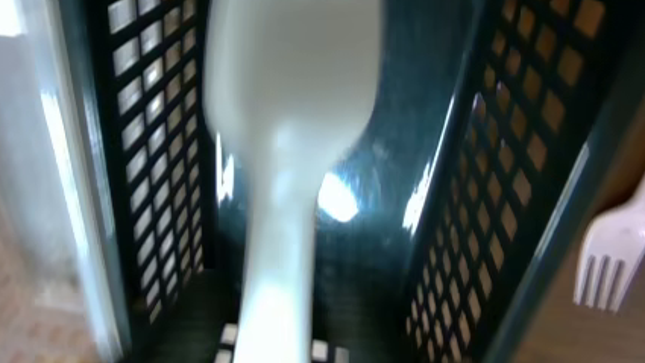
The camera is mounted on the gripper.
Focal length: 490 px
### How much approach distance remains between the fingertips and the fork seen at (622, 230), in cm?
10.1 cm

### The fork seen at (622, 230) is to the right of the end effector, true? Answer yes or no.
yes

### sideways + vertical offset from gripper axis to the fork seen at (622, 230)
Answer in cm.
14.9 cm to the right, then 5.5 cm down

